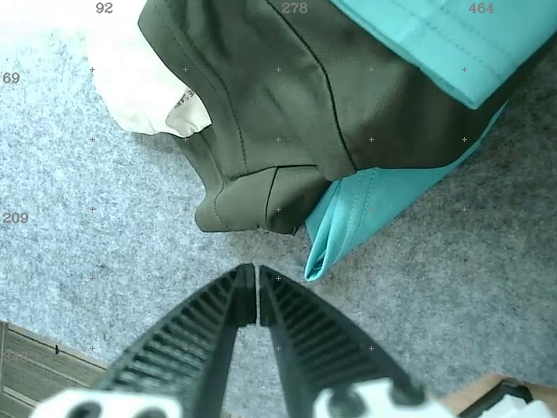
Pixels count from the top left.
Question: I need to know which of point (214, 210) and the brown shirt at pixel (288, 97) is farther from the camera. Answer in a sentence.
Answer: I think point (214, 210).

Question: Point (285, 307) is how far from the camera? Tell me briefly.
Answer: About 4.4 inches.

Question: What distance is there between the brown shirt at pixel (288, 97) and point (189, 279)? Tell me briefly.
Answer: Looks like 5.3 inches.

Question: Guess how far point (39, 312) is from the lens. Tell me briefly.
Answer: About 11.3 inches.

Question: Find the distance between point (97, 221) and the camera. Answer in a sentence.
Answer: It's 10.3 inches away.

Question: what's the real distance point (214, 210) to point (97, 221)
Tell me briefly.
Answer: Roughly 4.0 inches in a straight line.

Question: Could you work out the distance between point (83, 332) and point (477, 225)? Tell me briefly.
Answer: Estimated: 10.2 inches.

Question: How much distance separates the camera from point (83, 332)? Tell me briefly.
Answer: Somewhere near 10.9 inches.

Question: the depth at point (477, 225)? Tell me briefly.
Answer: Maybe 7.7 inches.

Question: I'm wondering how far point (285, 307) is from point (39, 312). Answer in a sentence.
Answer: It's about 9.8 inches.

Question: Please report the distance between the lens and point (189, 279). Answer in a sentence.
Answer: It's about 9.8 inches away.

